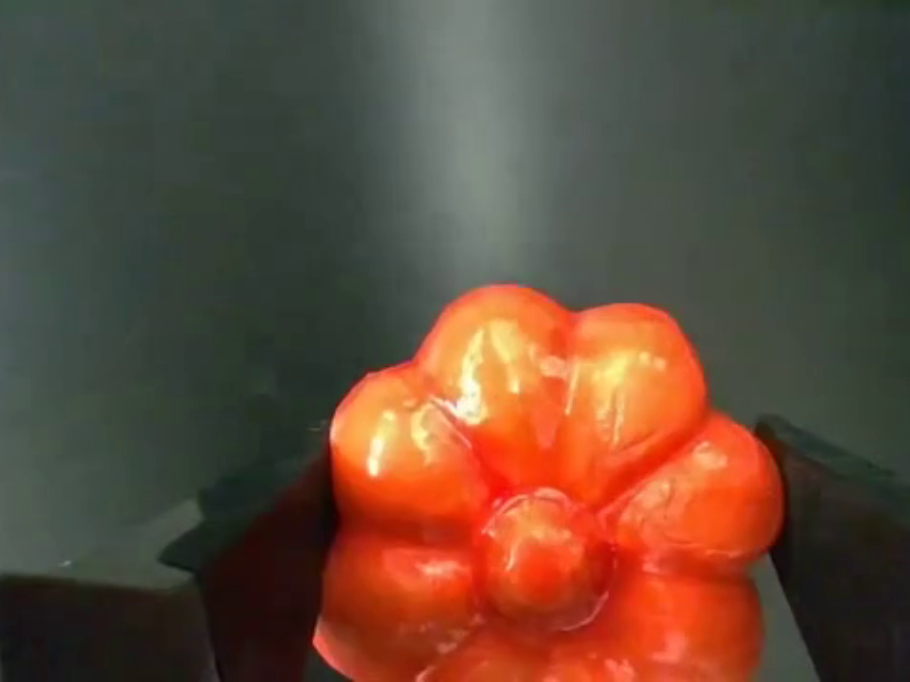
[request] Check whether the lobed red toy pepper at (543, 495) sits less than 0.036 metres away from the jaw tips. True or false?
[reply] true
